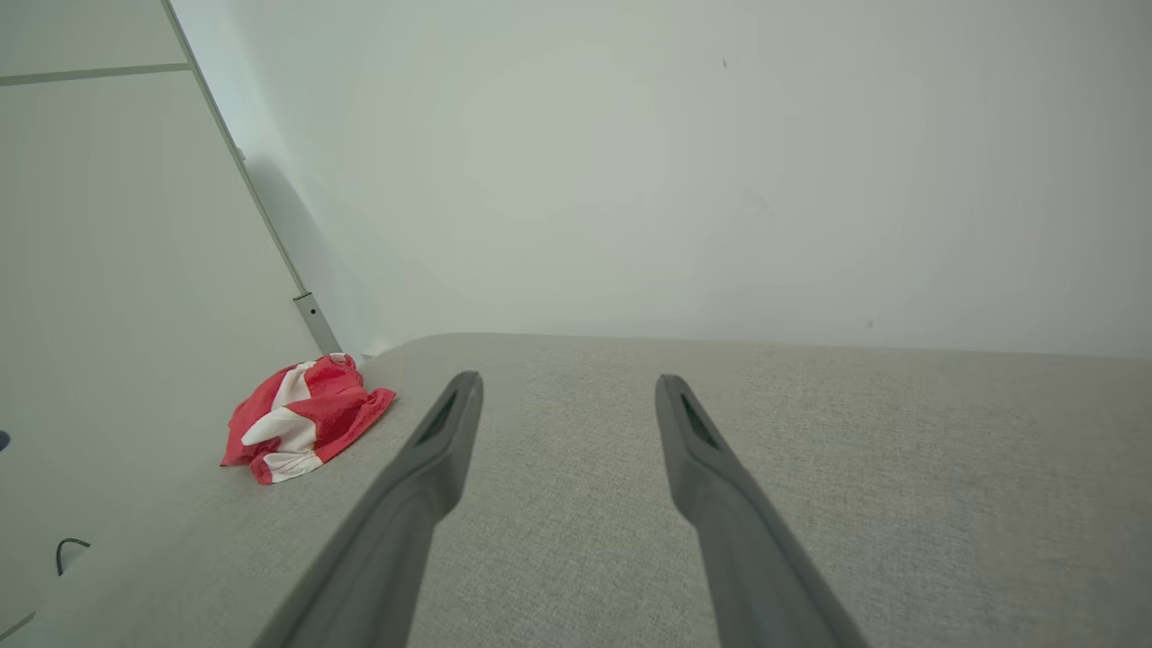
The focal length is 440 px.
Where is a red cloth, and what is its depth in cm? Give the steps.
Location: (310, 410)
Edge pixels: (246, 464), (357, 370)
Size in pixels = √((357 − 246)² + (464 − 370)²) = 145 px
True size ≈ 12.7 cm
Depth = focal length × true size ÷ size in pixels = 440 × 12.7 ÷ 145 = 38.5 cm
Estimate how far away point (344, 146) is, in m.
0.890
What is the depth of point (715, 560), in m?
0.073
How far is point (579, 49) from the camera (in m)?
0.564
